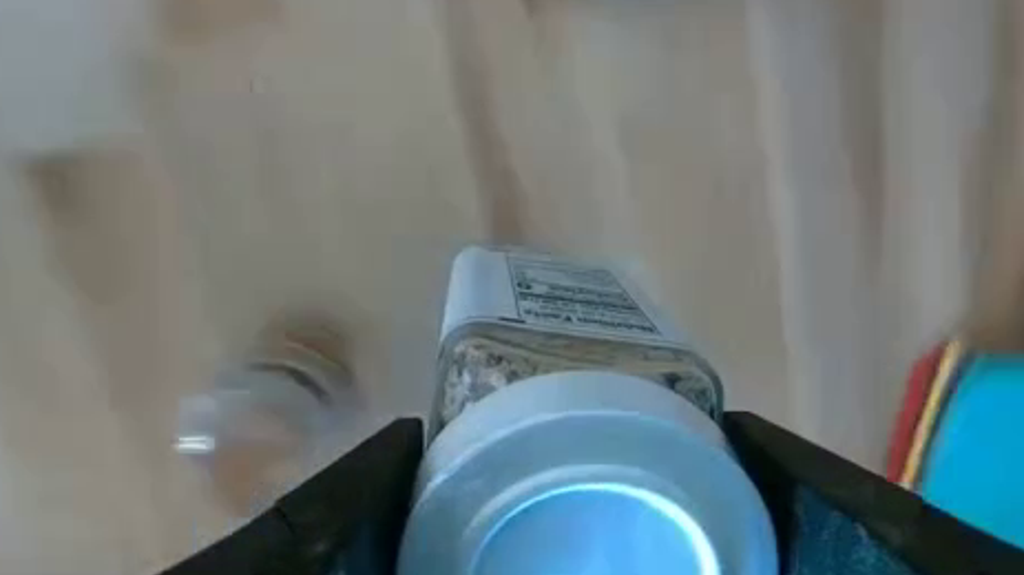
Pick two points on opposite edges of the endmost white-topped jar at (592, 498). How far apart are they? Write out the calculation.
Real span ≈ 4.0 cm
Edges: (421, 466), (771, 532)
Span in pixels = √((771 - 421)² + (532 - 466)²) = 356 px
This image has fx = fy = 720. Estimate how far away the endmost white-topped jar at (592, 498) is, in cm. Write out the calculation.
Distance = focal length × real span / span in pixels = 720 × 4.0 / 356 = 8.1 cm
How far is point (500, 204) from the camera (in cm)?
21.6
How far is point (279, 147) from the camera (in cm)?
20.8
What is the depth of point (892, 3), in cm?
20.6
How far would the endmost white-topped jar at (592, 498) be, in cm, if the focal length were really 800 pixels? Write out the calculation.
Distance = focal length × real span / span in pixels = 800 × 4.0 / 356 = 9.0 cm
